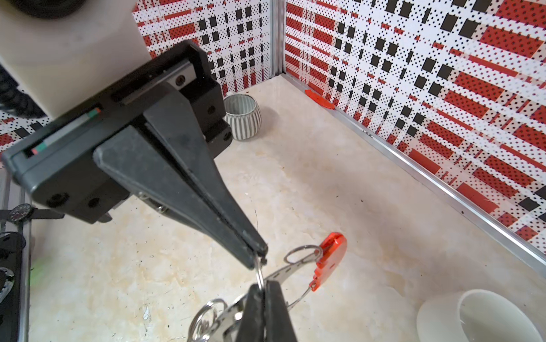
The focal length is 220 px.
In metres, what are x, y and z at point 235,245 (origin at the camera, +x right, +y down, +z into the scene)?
(-0.017, 0.031, 0.099)

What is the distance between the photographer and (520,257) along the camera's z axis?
398 millimetres

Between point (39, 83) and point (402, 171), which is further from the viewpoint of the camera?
point (402, 171)

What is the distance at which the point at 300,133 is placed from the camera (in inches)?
22.57

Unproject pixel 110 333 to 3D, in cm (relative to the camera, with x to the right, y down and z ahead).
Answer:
(-23.9, 22.4, 31.4)

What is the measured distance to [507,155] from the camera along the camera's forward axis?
1.330 feet

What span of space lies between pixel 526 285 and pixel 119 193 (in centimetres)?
55.6

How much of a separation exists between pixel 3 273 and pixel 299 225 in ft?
1.609

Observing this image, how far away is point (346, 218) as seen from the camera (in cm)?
42.9

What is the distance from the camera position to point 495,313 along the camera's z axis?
275 millimetres

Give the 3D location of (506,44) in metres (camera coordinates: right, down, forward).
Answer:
(0.343, -0.173, 0.346)

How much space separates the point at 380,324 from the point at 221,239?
34.0 cm

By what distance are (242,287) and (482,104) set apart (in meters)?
0.500

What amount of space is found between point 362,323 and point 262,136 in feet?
1.343

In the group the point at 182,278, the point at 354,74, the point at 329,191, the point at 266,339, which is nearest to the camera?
the point at 266,339

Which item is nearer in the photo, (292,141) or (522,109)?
(522,109)

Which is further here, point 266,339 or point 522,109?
point 522,109

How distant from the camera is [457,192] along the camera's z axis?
1.615ft

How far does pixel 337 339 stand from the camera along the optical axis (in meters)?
0.315

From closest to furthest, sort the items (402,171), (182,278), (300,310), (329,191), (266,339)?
(266,339), (300,310), (182,278), (329,191), (402,171)

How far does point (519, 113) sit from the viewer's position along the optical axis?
0.368m

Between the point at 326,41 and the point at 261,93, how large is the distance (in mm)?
219

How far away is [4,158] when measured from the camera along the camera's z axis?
8.6 centimetres
